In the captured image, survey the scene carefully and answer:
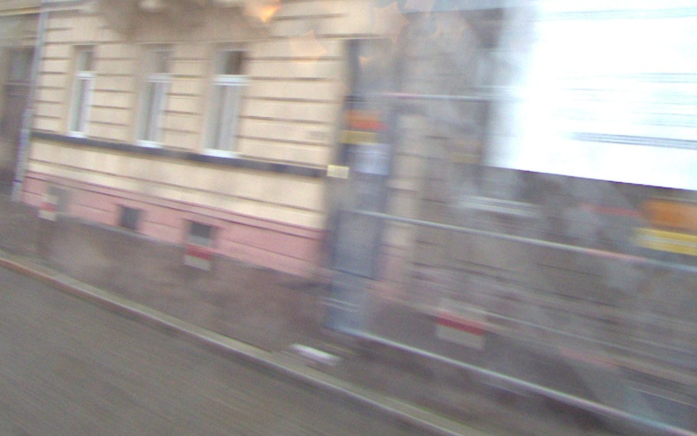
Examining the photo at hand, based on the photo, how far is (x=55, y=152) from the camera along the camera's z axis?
13092 mm

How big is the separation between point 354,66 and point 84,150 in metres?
6.67

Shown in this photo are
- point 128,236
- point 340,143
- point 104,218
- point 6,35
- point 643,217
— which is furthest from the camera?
point 6,35

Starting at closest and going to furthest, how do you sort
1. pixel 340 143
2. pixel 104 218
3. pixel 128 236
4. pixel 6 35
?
pixel 340 143
pixel 128 236
pixel 104 218
pixel 6 35

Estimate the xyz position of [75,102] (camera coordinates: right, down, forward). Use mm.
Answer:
(-5749, -2400, 13129)

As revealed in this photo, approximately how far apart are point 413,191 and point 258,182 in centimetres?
292

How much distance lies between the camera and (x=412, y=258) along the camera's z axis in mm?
7433

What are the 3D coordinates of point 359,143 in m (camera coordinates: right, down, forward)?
(0.17, -1.04, 8.31)

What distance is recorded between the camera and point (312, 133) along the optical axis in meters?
8.63

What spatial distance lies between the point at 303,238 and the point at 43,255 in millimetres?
3226

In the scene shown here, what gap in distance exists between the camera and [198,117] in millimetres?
10260

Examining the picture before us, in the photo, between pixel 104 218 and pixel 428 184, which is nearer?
pixel 428 184

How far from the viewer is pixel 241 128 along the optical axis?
949cm

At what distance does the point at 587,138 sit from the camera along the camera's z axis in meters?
3.78

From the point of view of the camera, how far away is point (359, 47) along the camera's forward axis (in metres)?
8.41

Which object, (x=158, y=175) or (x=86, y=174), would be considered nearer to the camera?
(x=158, y=175)

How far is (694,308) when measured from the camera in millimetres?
5210

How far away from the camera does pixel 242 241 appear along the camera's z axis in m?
9.34

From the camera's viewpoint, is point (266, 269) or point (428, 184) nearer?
point (428, 184)

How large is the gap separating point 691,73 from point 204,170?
8129 millimetres

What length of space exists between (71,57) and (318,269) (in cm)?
810

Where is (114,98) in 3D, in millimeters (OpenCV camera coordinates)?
(-4488, -2252, 11816)

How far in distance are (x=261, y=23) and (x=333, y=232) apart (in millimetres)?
3322
